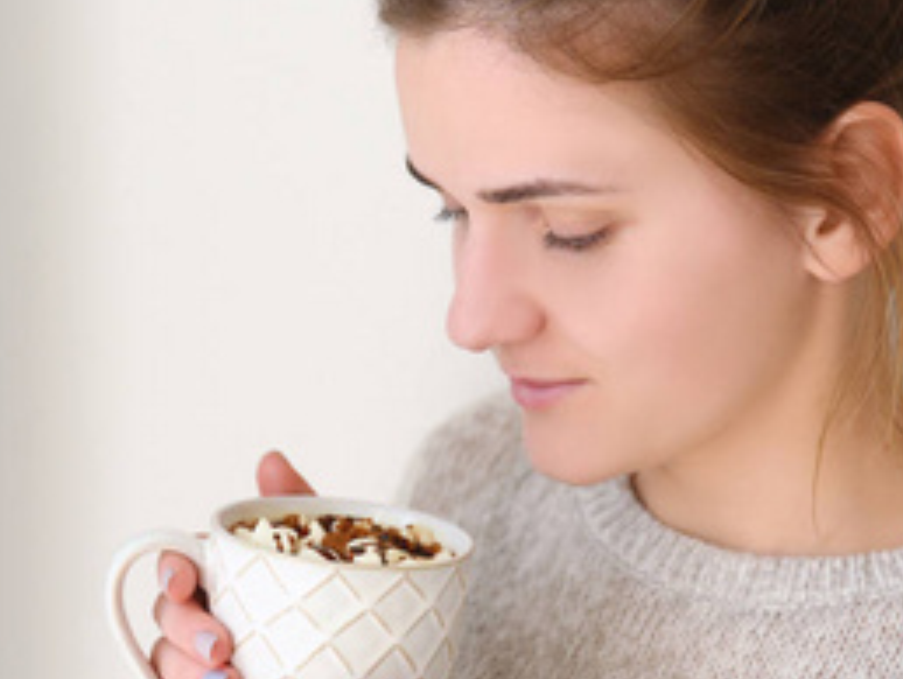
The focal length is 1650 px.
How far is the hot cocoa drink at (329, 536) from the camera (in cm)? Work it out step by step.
Opposite edges: (230, 532), (451, 550)
True size: about 10.8 cm
Size in the image = sqrt((451 - 230)^2 + (550 - 532)^2) = 222 px
Distance = focal length * true size / size in the image = 1650 * 10.8 / 222 = 80.3 cm
